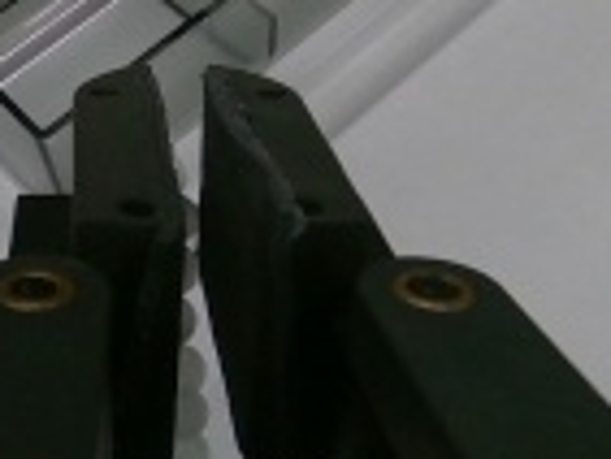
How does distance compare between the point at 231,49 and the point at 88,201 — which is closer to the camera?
the point at 88,201

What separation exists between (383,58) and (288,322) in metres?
0.16

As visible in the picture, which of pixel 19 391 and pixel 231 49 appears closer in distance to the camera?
pixel 19 391

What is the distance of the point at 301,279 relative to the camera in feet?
0.28

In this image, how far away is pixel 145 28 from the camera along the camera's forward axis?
0.24m

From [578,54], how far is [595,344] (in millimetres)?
73

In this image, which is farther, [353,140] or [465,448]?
[353,140]

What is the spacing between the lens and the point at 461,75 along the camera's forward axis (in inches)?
9.21

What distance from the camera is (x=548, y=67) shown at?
236mm

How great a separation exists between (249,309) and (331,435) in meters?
0.01

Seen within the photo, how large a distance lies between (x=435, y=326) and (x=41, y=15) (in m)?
0.19

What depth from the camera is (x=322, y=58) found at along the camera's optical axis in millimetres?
235

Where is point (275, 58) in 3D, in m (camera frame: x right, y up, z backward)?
(-0.008, 0.042, -0.230)

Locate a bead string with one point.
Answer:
(188, 400)

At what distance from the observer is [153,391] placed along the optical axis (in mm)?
87

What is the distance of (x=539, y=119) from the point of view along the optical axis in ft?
0.75

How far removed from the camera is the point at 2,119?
182 millimetres

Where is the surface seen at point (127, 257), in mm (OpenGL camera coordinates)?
(-16, -2, -82)
